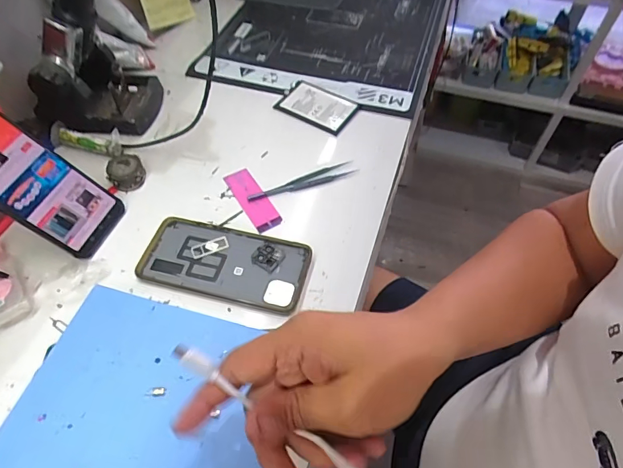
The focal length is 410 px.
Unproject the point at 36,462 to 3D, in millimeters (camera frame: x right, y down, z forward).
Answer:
(-211, 176, 323)

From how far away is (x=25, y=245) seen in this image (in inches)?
17.38

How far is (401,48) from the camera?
67.2cm

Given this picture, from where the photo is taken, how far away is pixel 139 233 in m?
0.454

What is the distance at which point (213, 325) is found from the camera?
379 millimetres

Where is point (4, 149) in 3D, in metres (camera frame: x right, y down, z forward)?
(-0.295, -0.082, 0.406)

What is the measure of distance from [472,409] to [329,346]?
0.661 feet

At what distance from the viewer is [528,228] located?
368 mm

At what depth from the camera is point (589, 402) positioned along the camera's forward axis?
0.802ft

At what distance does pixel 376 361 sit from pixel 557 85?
137.6 cm

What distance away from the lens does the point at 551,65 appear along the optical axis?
1324mm

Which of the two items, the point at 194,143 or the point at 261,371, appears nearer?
the point at 261,371

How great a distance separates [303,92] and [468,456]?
1.552 feet

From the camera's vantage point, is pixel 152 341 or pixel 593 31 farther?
pixel 593 31

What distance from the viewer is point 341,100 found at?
562 millimetres

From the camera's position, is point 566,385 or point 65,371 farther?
point 65,371

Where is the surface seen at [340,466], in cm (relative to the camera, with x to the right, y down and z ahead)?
(1.5, 12.2, 21.5)

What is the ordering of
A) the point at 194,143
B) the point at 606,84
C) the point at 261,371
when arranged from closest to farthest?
the point at 261,371, the point at 194,143, the point at 606,84

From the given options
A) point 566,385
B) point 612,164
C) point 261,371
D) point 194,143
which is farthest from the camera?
point 194,143

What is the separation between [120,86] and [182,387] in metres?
0.434

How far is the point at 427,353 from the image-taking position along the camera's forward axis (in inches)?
9.38

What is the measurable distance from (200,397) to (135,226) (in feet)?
0.923

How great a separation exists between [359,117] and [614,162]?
0.306 m
